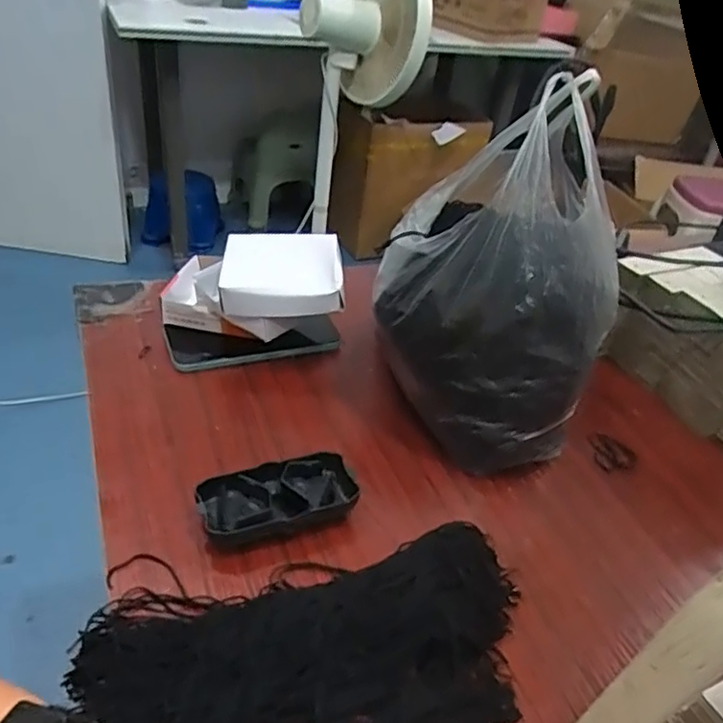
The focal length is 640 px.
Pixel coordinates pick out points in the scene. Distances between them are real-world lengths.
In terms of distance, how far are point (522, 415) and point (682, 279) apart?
26.2 cm

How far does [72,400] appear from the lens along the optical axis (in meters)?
1.509

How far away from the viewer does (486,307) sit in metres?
0.462

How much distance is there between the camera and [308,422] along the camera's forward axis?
21.51 inches

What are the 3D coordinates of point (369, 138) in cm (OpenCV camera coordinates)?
(2.6, -70.1, 201.2)

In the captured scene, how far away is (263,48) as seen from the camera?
166.0 cm

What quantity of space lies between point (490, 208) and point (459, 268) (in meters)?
0.047

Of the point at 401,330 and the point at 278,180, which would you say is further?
the point at 278,180

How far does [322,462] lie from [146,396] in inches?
7.10

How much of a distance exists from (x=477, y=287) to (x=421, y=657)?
247mm

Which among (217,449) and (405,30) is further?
(405,30)

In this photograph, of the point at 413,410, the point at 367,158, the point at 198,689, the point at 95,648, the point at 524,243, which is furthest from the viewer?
the point at 367,158

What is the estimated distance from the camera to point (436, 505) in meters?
0.491

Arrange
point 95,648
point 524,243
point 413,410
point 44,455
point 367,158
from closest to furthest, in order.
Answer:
point 95,648 → point 524,243 → point 413,410 → point 44,455 → point 367,158

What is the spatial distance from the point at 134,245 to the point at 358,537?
184.9cm

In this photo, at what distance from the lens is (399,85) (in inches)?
57.46

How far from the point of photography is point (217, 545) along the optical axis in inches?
17.08

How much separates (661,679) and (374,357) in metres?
0.421

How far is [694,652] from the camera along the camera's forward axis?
0.191 meters

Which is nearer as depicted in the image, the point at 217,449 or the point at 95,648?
the point at 95,648

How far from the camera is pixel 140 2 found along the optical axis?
66.20 inches

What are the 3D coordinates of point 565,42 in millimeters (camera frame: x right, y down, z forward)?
(676, -1057, 2123)

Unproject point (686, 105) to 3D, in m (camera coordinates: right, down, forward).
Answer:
(1.165, -0.917, 2.298)
